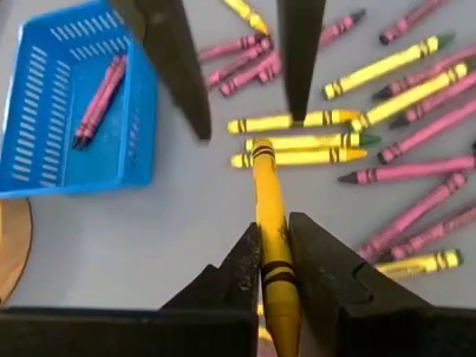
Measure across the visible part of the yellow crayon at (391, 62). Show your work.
Physical span: about 9.1 cm
Edge pixels: (323, 94), (452, 35)
Apparent span = sqrt((452 - 323)^2 + (94 - 35)^2) = 142 px
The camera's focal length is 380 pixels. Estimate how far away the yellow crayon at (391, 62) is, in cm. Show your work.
Distance = focal length * physical span / apparent span = 380 * 9.1 / 142 = 24.4 cm
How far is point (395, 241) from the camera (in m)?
0.232
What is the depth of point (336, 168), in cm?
25.6
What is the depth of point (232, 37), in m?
0.313
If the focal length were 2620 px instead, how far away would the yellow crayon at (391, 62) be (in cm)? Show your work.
Distance = focal length * physical span / apparent span = 2620 * 9.1 / 142 = 167.9 cm
